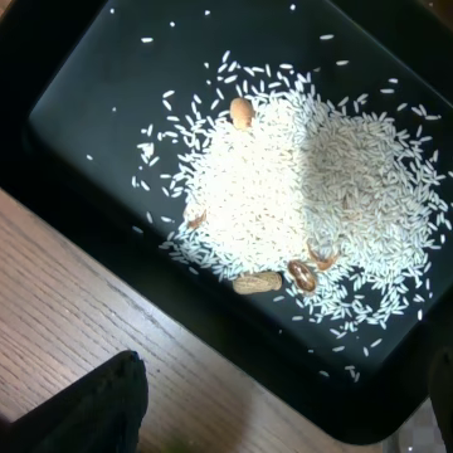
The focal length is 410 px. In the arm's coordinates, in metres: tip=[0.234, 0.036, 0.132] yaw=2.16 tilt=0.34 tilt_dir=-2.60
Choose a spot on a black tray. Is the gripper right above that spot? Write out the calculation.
Black tray: at (37, 115)
Where the gripper would land: (279, 259)
Gap right in the picture ≈ -0.136 m
Gap up in the picture ≈ 0.080 m
Picture right, in the arm's axes = (cos(yaw), sin(yaw)) = (cos(2.16), sin(2.16)) = (-0.556, 0.831)
Picture up, in the arm's axes = (-sin(yaw), cos(yaw)) = (-0.831, -0.556)
Move = gap right * picture right + gap up * picture up = -0.136 * (-0.556, 0.831) + 0.080 * (-0.831, -0.556) = (0.009, -0.157) m
New position = tip + move = (0.234, 0.036) + (0.009, -0.157) = (0.243, -0.121) m
Distance to move = sqrt(0.009^2 + (-0.157)^2) = 0.157 m
Lined up (within 0.02 m)? 0.157 >= 0.02, so no
